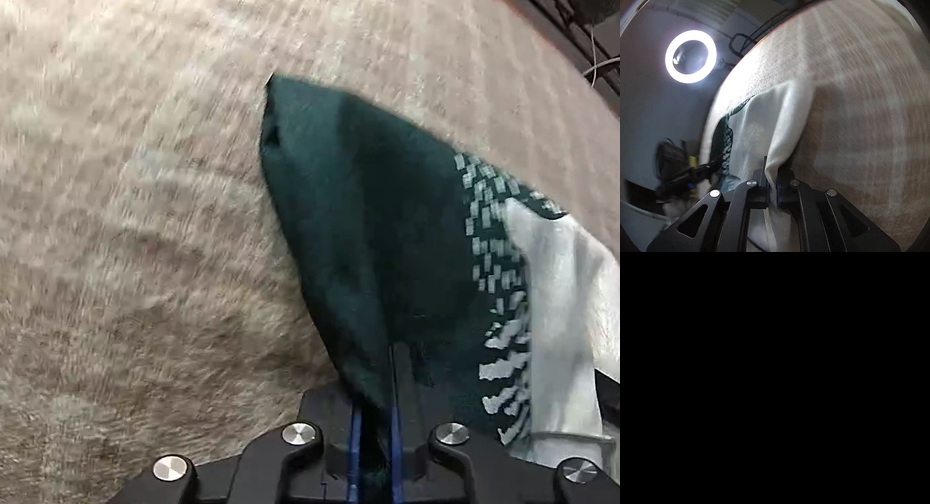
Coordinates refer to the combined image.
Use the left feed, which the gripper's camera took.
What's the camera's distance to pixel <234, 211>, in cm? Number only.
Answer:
13.0
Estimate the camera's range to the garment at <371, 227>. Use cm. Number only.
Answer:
14.4
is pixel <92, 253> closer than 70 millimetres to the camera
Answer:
No
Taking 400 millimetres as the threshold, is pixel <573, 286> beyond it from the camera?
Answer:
No
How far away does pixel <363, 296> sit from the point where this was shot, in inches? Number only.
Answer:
5.3
